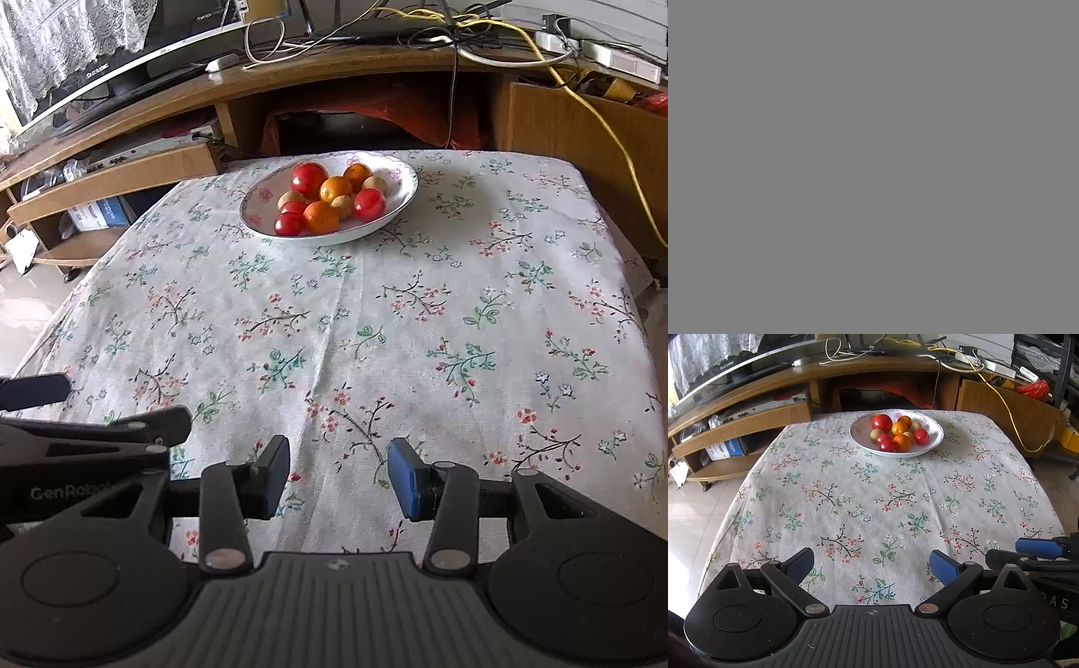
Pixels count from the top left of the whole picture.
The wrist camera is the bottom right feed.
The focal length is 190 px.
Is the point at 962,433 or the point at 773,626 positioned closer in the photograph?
the point at 773,626

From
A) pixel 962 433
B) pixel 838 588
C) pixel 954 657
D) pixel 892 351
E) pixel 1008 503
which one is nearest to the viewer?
pixel 954 657

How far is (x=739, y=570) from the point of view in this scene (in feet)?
0.25

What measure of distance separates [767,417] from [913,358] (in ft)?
1.47

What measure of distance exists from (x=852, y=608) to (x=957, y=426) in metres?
0.48

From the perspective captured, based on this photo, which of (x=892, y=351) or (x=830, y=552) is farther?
(x=892, y=351)

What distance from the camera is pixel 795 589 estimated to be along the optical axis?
71 millimetres

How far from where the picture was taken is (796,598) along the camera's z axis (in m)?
0.07

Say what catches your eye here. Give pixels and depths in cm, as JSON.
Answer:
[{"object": "bowl", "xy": [935, 443], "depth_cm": 32.9}]

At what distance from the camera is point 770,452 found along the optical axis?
368mm

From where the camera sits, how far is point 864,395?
1.726 feet

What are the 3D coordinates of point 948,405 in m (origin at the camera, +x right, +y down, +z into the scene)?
(0.254, -0.342, 0.544)

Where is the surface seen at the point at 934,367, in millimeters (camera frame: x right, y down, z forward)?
(167, -377, 397)

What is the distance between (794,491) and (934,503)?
0.729ft

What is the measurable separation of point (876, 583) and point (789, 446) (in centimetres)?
34.0

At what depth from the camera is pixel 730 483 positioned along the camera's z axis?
2.375ft

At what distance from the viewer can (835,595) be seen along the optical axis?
0.20 metres

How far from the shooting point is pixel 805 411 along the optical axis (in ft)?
1.43
